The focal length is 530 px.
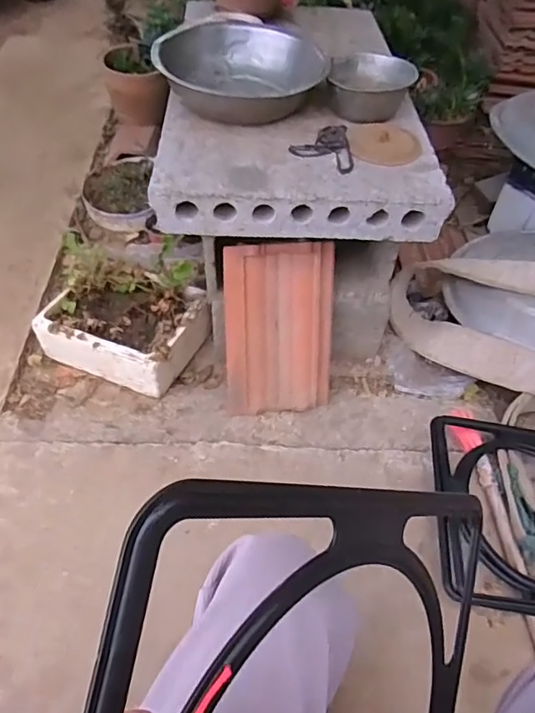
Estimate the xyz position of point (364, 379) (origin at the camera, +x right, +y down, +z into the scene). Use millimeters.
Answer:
(216, 51, 1179)

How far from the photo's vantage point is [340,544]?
0.955 ft

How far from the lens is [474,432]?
104.0 cm

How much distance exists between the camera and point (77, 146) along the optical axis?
5.789 ft

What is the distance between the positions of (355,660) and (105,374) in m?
0.70

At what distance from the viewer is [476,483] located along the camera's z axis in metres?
0.99

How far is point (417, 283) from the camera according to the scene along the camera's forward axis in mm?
1394

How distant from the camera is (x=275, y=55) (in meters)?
1.07

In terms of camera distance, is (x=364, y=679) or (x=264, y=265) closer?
(x=364, y=679)

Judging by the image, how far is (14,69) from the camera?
1.96 metres

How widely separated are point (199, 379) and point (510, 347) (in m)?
0.66

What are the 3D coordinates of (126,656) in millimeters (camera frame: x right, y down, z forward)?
(-54, 115, 203)

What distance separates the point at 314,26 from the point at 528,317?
0.91 meters

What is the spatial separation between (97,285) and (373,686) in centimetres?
91.2

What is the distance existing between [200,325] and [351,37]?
2.732 feet

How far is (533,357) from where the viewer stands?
108.0 centimetres

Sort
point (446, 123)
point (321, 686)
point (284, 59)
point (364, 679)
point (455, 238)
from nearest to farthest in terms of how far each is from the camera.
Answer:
point (321, 686)
point (364, 679)
point (284, 59)
point (455, 238)
point (446, 123)

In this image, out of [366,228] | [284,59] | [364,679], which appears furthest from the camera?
[284,59]

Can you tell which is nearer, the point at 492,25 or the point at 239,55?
the point at 239,55

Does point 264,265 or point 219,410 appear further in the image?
point 219,410

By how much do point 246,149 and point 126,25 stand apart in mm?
1170

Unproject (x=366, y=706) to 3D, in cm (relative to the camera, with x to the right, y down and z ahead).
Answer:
(13.9, 48.9, 73.9)

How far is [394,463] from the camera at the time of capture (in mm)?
1012
